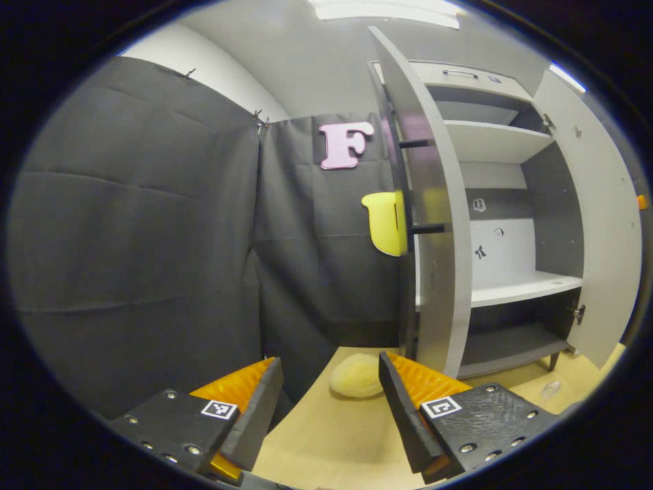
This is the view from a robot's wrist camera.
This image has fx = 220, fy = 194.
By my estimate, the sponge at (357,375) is 47 centimetres from the camera.
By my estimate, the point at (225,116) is 85 centimetres from the camera.
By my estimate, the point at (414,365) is 11 centimetres from the camera.
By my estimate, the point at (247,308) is 84 centimetres from the camera.
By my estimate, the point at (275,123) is 111 centimetres from the camera.
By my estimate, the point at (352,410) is 40 centimetres from the camera.
